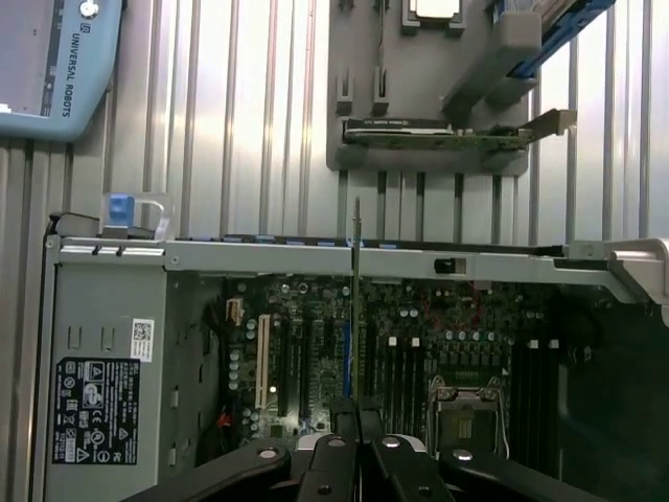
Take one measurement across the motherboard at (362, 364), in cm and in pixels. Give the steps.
Physical span ≈ 28.1 cm
Opposite edges: (222, 363), (512, 366)
Span in the image = √((512 - 222)² + (366 - 363)²) = 290 px
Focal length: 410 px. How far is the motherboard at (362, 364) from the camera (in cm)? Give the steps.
Distance from the camera = focal length × physical span / span in the image = 410 × 28.1 / 290 = 39.7 cm
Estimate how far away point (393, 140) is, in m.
0.359
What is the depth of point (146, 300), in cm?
24.9
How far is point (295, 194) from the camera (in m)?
0.418
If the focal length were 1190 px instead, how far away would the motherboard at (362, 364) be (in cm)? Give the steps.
Distance from the camera = focal length × physical span / span in the image = 1190 × 28.1 / 290 = 115.3 cm
